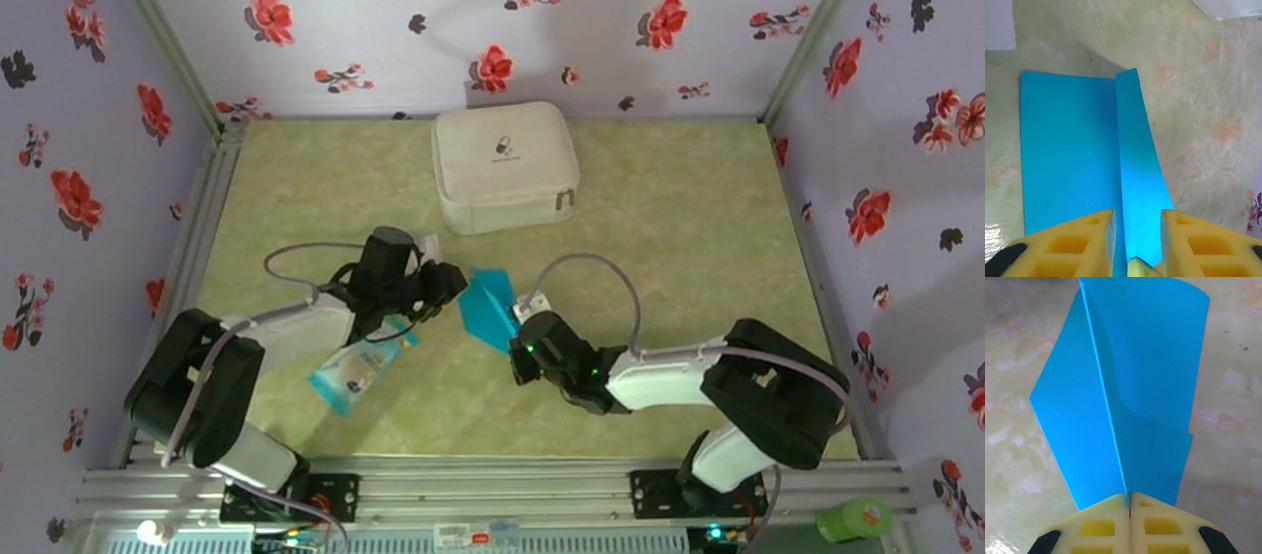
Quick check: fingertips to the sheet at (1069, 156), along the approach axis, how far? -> 5.9 centimetres.
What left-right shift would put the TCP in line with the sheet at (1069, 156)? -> 4.6 centimetres left.
